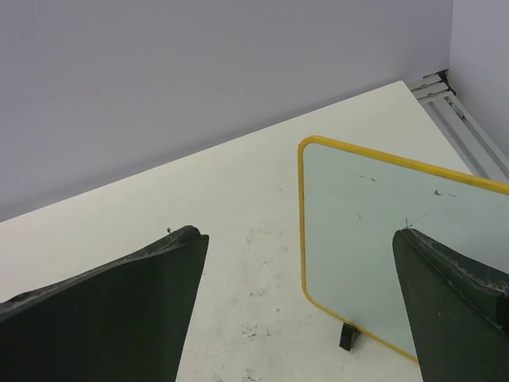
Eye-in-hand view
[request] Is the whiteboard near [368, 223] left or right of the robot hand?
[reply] right
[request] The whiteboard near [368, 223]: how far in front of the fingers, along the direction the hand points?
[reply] around 91 millimeters
